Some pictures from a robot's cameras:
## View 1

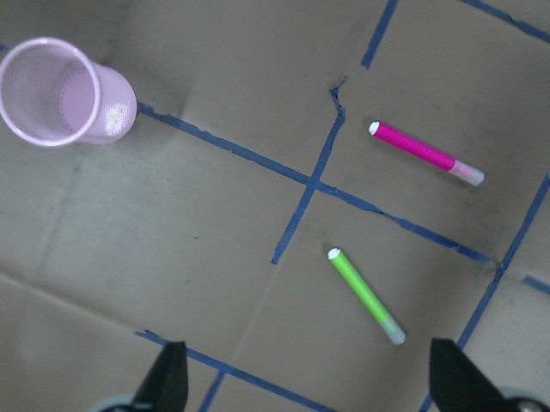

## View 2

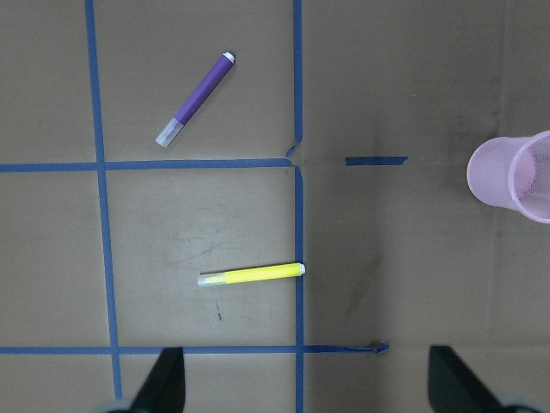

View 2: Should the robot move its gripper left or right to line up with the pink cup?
Right.

